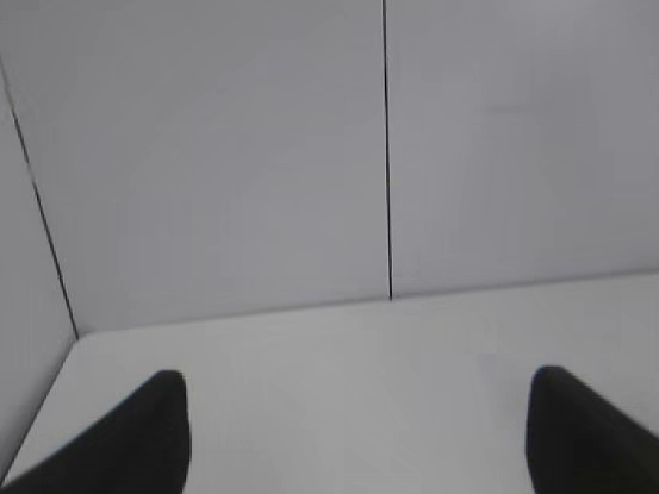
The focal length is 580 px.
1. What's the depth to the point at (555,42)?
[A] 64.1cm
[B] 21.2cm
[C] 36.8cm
A
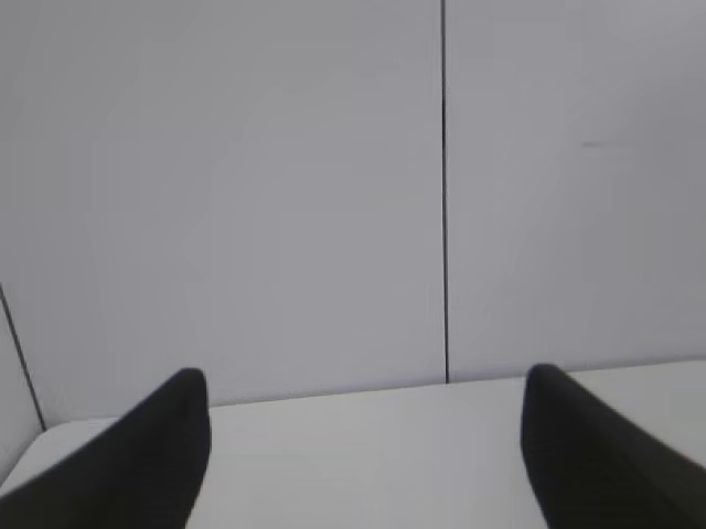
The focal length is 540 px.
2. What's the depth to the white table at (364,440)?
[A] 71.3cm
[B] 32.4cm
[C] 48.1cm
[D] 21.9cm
C
